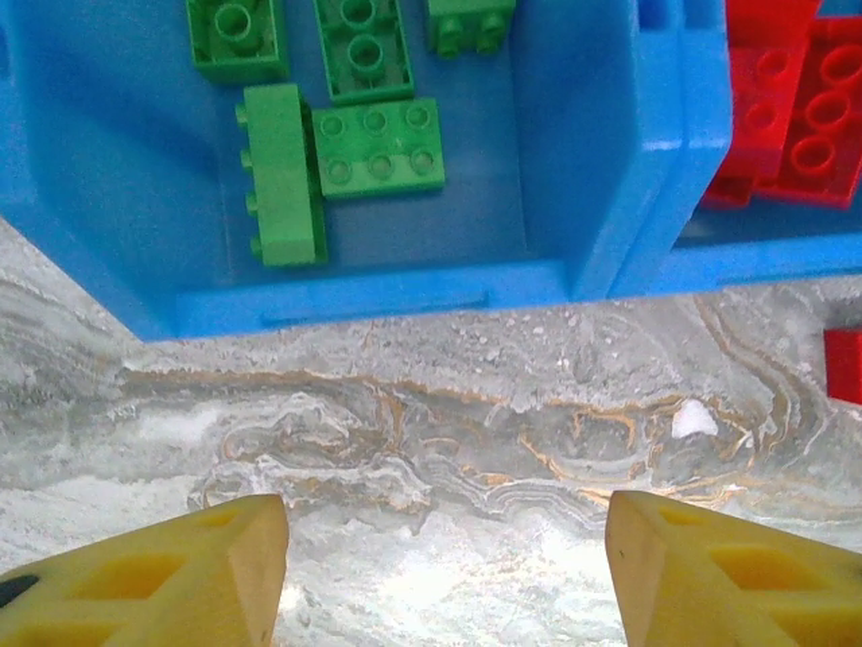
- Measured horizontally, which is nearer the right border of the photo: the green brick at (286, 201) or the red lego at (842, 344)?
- The red lego.
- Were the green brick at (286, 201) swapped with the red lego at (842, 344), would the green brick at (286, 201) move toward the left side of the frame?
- No.
